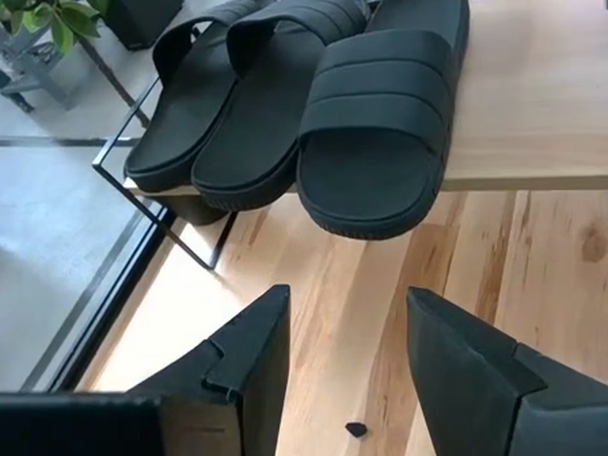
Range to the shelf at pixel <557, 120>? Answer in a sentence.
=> Looking through the camera, the shelf at pixel <557, 120> is about 0.254m away.
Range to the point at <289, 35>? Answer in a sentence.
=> Looking through the camera, the point at <289, 35> is about 0.396m away.
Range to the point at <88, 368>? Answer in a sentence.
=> Looking through the camera, the point at <88, 368> is about 0.494m away.
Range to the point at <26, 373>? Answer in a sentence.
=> Looking through the camera, the point at <26, 373> is about 1.732m away.
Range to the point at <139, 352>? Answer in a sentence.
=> Looking through the camera, the point at <139, 352> is about 0.480m away.
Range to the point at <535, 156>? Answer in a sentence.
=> Looking through the camera, the point at <535, 156> is about 0.245m away.
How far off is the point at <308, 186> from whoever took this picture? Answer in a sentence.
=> The picture puts the point at <308, 186> at a depth of 0.264m.
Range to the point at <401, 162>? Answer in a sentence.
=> Along the camera's viewing axis, the point at <401, 162> is 0.244m out.
